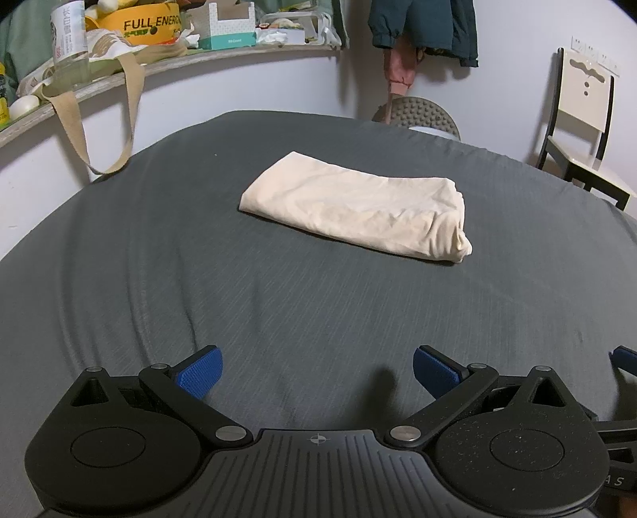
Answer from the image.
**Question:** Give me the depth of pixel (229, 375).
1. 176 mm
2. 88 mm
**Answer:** 1

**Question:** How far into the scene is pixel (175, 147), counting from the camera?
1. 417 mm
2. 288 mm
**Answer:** 1

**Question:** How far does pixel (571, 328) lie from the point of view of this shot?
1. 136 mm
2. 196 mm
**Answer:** 2

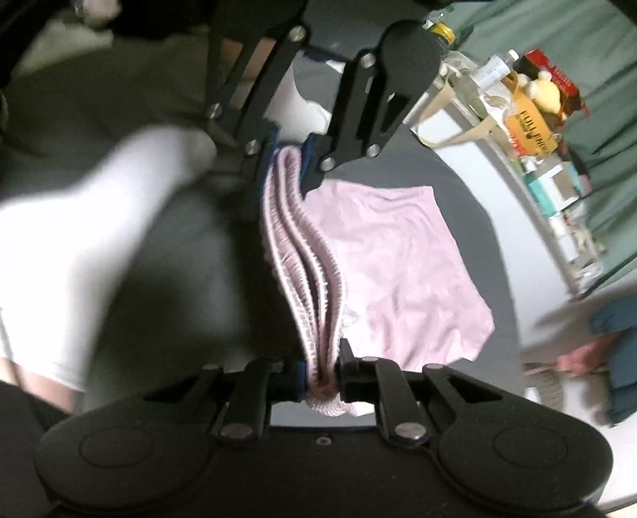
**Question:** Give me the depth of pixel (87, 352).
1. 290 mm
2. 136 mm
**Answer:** 2

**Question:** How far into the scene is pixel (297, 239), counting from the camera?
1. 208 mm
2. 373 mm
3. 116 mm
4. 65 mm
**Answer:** 3

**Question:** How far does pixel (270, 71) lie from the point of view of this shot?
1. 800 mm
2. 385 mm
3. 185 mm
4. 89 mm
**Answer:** 4

